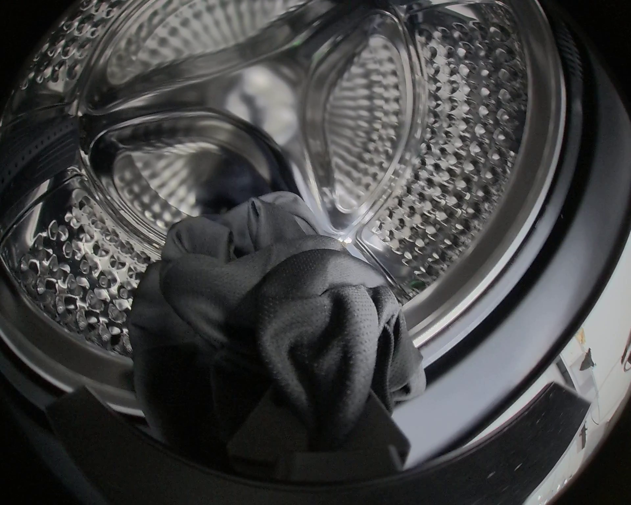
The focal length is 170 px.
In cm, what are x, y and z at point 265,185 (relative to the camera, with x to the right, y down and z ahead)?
(-6.7, -8.8, 21.4)

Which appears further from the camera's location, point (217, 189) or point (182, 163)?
point (217, 189)

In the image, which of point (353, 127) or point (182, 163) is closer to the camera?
point (182, 163)

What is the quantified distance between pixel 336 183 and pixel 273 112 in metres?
0.137

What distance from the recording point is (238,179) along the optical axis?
0.690 ft

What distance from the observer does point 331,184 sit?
0.252 meters

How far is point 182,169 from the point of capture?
171 mm

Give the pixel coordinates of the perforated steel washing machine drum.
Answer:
(460,131)

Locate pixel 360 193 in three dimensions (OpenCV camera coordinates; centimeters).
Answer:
(8.1, -10.4, 29.4)

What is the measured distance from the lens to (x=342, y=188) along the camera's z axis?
26.9 cm

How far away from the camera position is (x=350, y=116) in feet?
0.618

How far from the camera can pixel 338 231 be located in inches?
12.40

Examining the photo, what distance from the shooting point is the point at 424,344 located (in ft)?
0.312

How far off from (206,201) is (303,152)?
15.1 cm

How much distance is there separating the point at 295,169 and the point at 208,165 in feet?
0.380

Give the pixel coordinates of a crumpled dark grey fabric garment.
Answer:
(281,309)

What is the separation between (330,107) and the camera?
0.167 m

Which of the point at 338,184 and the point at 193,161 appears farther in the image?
the point at 338,184

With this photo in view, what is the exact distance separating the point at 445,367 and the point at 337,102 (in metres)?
0.278
